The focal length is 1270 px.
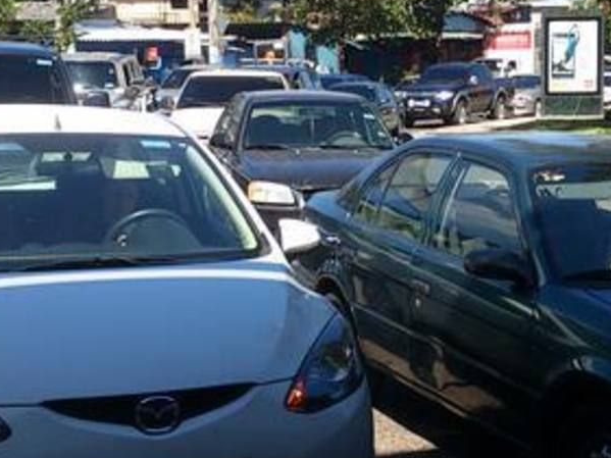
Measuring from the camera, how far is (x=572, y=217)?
5.50 m

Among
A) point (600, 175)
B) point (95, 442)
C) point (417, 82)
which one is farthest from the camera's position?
point (417, 82)

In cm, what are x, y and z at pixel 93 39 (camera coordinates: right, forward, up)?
(-752, 4539, 675)

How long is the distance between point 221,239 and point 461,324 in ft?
3.87

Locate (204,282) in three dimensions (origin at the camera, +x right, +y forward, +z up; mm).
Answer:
(-358, 4540, -188)

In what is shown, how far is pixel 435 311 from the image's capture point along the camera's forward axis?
5.83m

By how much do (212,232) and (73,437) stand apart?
160cm

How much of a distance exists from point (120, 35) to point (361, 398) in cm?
4420

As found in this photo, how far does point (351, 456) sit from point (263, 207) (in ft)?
8.11

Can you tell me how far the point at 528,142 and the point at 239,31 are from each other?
5793 cm

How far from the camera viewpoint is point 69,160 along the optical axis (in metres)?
5.46

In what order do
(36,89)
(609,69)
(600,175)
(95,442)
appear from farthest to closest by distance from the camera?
(609,69) → (36,89) → (600,175) → (95,442)

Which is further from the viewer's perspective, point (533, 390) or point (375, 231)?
point (375, 231)

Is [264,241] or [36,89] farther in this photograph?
[36,89]

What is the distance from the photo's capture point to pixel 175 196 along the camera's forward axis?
543 centimetres

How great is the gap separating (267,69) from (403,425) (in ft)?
38.0

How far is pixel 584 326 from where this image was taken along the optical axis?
478 cm

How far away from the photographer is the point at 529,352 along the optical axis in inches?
199

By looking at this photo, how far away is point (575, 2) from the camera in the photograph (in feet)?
196

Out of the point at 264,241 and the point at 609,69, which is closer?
the point at 264,241

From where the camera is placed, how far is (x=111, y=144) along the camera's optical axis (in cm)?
553

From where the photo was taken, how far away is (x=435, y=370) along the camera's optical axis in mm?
5805

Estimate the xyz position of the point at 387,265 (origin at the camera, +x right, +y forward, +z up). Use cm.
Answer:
(41, 636, -18)
